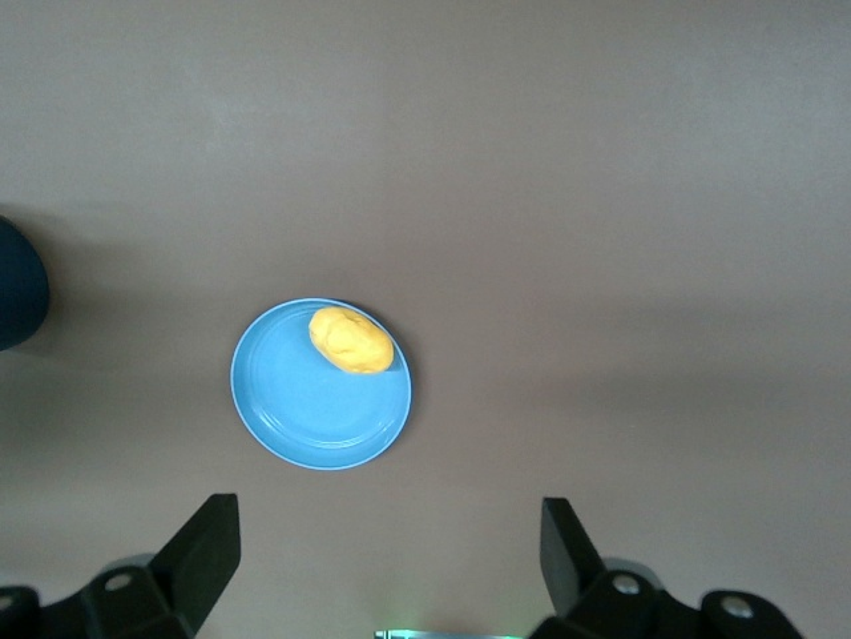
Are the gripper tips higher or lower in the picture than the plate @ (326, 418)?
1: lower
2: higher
1
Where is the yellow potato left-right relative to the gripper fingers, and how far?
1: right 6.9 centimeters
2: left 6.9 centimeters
2
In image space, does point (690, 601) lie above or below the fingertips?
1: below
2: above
1
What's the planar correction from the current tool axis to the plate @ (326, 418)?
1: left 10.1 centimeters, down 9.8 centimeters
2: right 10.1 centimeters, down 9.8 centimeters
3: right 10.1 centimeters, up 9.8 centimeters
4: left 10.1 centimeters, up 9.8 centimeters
1
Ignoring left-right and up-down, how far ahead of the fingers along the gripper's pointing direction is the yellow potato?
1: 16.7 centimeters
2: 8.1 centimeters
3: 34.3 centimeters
3
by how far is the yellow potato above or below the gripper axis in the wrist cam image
Up 0.6 centimeters
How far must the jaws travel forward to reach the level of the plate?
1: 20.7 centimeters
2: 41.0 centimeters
2
